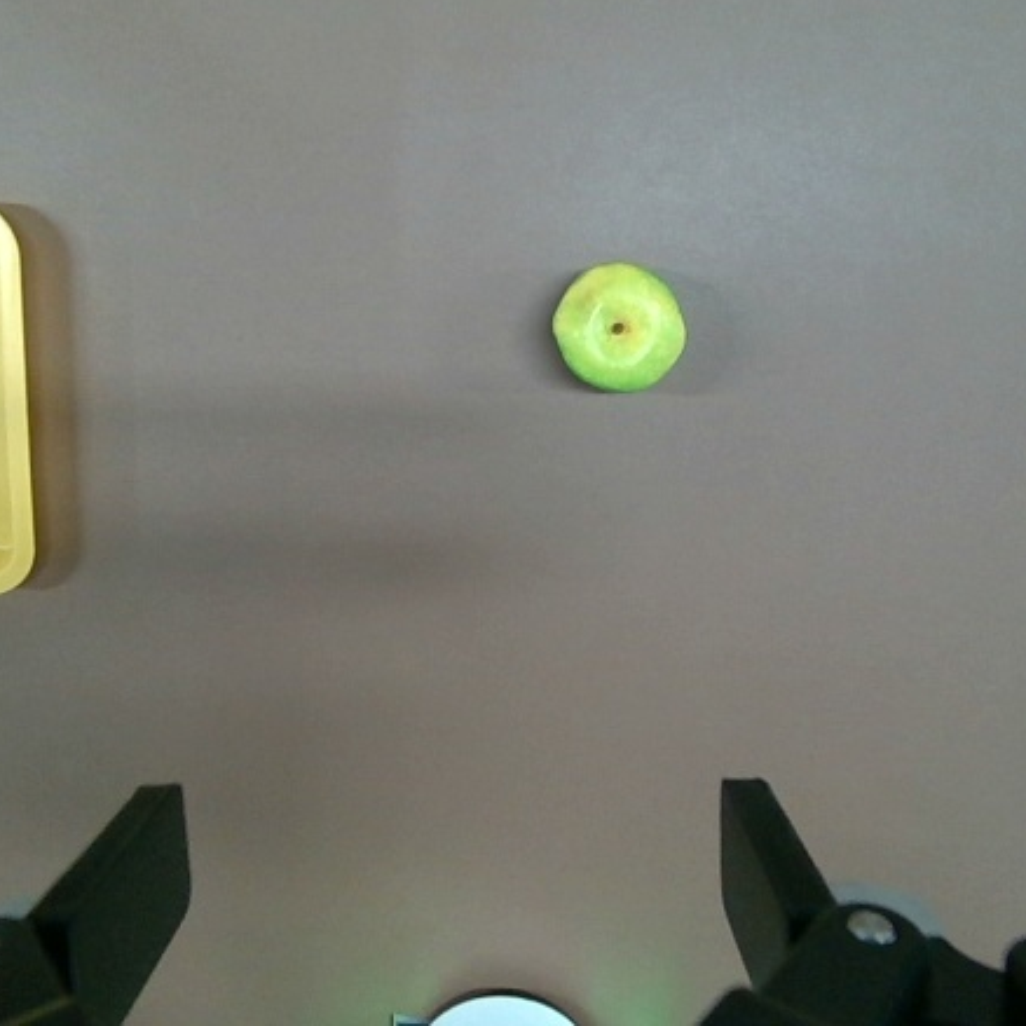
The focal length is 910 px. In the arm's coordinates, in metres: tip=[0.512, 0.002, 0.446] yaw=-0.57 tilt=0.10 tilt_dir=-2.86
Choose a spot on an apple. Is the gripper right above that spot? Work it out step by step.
Apple: at (619, 326)
Going straight down, the gripper lands at: (536, 427)
Gap right in the image ≈ 0.051 m
Gap up in the image ≈ 0.068 m
Image right, in the arm's axes = (cos(yaw), sin(yaw)) = (cos(-0.57), sin(-0.57)) = (0.842, -0.540)
Image up, in the arm's axes = (-sin(yaw), cos(yaw)) = (0.540, 0.842)
Move = gap right × image right + gap up × image up = 0.051 × (0.842, -0.540) + 0.068 × (0.540, 0.842) = (0.080, 0.030) m
Target = tip + move = (0.512, 0.002) + (0.080, 0.030) = (0.592, 0.032) m
Length of the move = √(0.080² + 0.030²) = 0.085 m
Lined up (within 0.02 m)? 0.085 ≥ 0.02, so no
